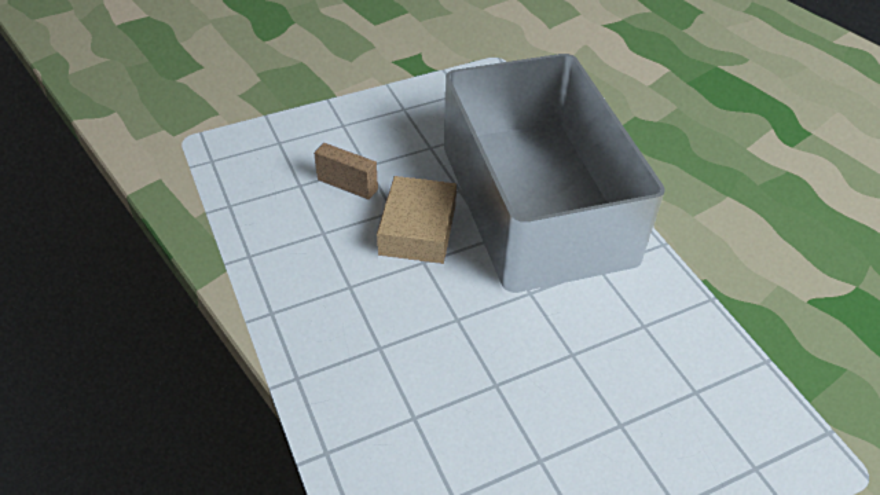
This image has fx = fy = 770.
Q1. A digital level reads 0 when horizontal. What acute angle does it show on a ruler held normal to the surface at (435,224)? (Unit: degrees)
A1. 90

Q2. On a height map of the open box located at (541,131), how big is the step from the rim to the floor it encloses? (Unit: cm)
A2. 7

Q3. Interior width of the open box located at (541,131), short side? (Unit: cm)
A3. 11

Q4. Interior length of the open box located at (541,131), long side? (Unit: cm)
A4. 17

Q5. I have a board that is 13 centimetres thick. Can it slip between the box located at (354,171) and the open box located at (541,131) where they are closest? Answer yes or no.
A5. no

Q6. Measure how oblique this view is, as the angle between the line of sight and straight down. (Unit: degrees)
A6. 42

